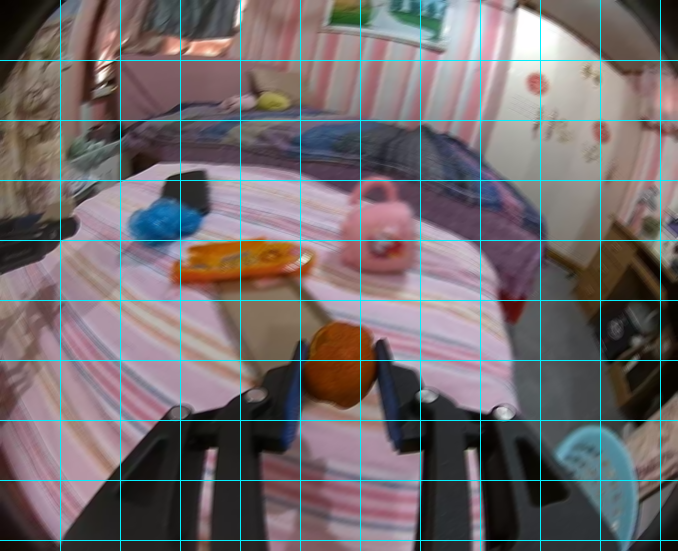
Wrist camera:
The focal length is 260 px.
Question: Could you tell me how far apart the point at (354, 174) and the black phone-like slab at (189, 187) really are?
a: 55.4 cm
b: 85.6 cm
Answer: a: 55.4 cm

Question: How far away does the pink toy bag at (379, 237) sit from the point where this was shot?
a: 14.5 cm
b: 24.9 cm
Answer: b: 24.9 cm

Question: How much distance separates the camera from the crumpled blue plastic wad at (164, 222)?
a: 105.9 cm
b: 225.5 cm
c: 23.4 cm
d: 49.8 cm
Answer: c: 23.4 cm

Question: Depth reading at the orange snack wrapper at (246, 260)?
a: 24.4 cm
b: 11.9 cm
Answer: a: 24.4 cm

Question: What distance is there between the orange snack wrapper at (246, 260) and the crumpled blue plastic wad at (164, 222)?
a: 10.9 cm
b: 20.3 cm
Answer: a: 10.9 cm

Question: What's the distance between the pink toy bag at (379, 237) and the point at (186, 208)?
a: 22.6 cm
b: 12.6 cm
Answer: a: 22.6 cm

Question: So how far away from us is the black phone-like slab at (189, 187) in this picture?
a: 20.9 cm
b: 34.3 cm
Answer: b: 34.3 cm

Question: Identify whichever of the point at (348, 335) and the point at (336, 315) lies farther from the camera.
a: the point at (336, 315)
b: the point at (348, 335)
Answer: a: the point at (336, 315)

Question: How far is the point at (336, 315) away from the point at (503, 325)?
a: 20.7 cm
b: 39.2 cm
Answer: a: 20.7 cm

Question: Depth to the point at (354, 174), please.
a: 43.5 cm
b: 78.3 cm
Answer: b: 78.3 cm

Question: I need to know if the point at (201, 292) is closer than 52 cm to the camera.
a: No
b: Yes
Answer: b: Yes

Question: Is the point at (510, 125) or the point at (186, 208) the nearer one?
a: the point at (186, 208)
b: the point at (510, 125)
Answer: a: the point at (186, 208)

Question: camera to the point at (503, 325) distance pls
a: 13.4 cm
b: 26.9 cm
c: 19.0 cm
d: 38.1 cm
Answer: b: 26.9 cm

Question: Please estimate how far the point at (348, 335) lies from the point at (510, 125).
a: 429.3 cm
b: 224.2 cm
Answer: b: 224.2 cm

